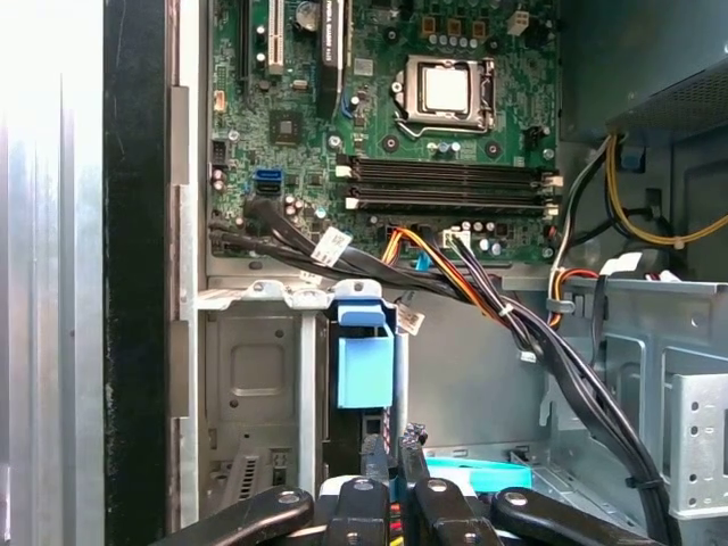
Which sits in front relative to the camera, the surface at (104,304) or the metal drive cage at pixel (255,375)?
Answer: The surface at (104,304) is the nearer one.
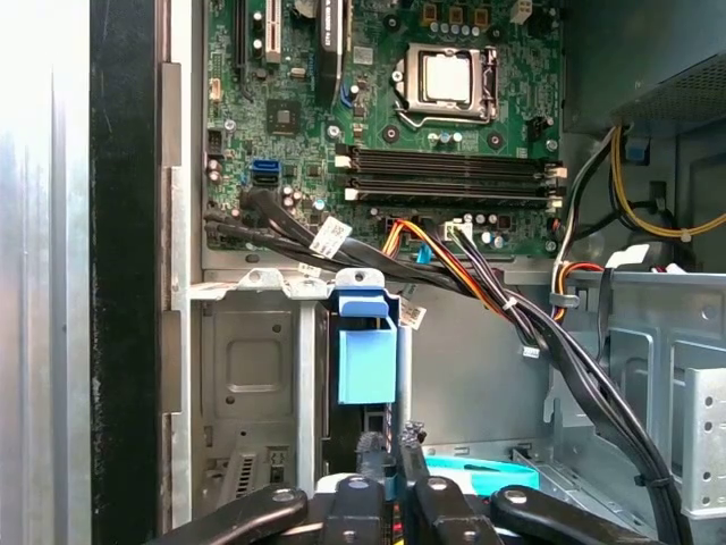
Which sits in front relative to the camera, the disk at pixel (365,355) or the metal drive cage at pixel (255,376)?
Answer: The disk is the nearer one.
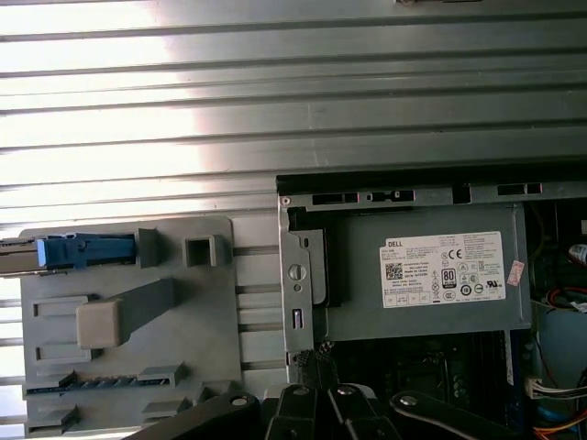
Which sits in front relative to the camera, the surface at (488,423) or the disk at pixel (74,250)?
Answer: The surface at (488,423) is the nearer one.
